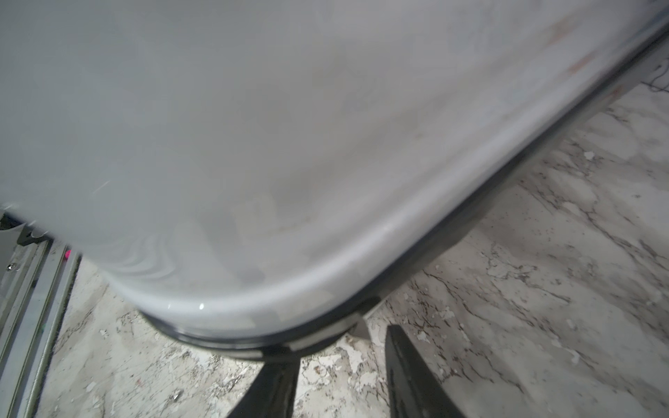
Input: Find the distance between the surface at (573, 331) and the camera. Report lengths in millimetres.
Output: Looks like 163 millimetres.
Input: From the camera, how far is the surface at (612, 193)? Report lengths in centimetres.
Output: It's 21.3 centimetres away.
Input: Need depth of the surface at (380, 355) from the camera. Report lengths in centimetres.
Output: I'd estimate 17.4 centimetres.
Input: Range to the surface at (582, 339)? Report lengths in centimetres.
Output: Maybe 16.0 centimetres.
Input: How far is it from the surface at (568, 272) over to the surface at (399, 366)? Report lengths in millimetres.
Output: Straight line: 193 millimetres.
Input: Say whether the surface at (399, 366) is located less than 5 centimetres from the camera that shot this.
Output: Nope
